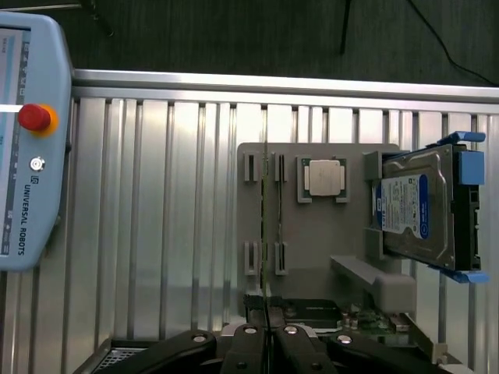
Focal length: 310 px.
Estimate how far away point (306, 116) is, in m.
0.40
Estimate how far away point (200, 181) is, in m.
0.39
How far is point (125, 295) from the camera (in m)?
0.38
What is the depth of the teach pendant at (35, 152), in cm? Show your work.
True span ≈ 28.7 cm
Edge pixels: (35, 15), (35, 264)
Span in the image = 264 - 15 = 249 px
Depth = focal length × true span / span in the image = 310 × 28.7 / 249 = 35.7 cm
